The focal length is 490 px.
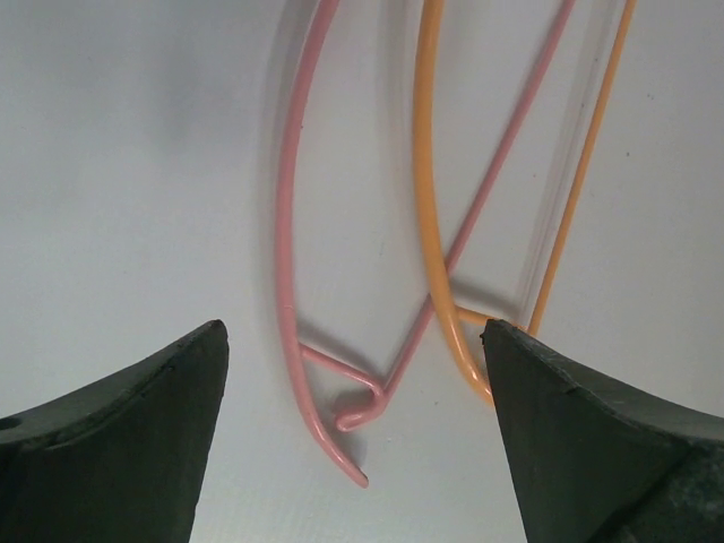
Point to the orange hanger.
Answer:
(417, 170)

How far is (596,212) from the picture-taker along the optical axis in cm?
28.2

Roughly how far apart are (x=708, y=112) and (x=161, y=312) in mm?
341

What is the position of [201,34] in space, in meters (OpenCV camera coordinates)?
(-0.064, -0.094, 0.193)

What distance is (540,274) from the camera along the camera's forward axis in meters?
0.272

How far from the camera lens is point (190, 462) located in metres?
0.116

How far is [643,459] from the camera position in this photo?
2.61 inches

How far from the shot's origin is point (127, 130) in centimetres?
18.8

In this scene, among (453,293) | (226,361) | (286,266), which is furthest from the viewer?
(453,293)

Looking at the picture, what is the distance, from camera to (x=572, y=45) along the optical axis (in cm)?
26.1

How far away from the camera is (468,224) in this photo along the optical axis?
0.821 ft

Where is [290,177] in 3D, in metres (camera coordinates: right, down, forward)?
(-0.031, -0.041, 0.212)

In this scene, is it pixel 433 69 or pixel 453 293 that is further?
pixel 453 293

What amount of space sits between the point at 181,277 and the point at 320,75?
0.106m

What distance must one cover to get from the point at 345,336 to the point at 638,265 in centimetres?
19.5

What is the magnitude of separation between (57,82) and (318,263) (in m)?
0.122

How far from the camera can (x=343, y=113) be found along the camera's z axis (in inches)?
8.60

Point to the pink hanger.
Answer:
(283,226)

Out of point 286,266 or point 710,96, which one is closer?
point 286,266
